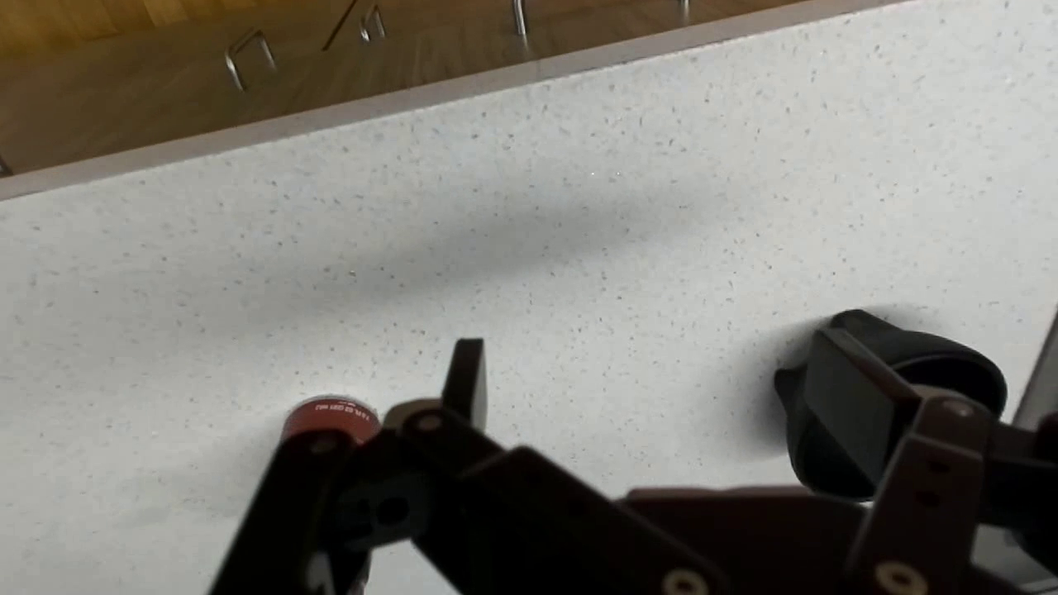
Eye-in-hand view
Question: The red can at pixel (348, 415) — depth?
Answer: 341 mm

